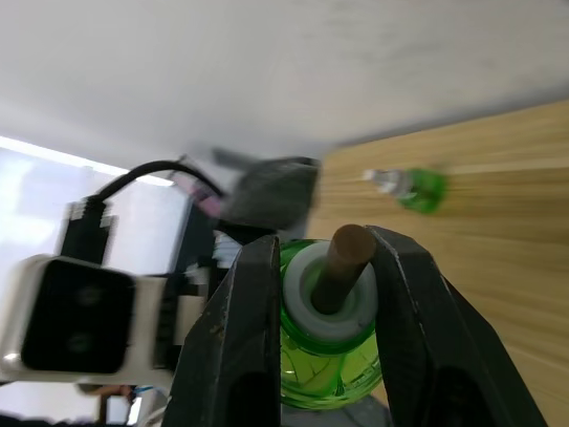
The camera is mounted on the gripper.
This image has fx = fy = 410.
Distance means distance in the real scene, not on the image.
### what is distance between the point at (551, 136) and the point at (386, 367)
0.312 m.

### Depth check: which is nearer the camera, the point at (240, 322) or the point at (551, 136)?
The point at (240, 322).

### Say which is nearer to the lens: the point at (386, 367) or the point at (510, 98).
The point at (386, 367).

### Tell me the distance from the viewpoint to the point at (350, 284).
0.078 m.

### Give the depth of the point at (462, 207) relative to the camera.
0.379 m.

